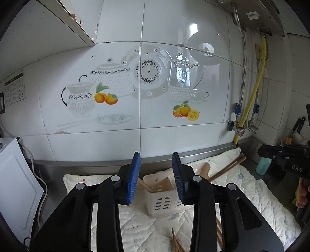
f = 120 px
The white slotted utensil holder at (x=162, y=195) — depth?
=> Approx. 23.9 cm.
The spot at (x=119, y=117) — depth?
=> Approx. 32.6 cm.
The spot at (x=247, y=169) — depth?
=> Approx. 45.6 cm.
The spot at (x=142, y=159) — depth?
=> Approx. 39.3 cm.
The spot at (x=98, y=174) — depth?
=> Approx. 34.4 cm.
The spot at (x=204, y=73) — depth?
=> Approx. 34.1 cm.
